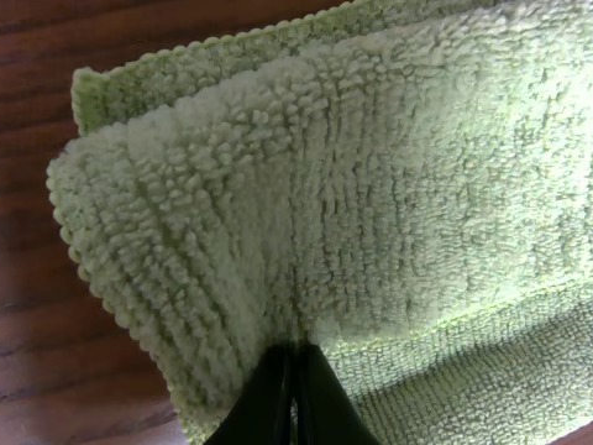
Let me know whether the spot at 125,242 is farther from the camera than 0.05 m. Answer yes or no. Yes.
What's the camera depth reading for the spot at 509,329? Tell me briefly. Maybe 0.105 m.
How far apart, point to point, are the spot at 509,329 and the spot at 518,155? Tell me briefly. It comes to 0.047 m.
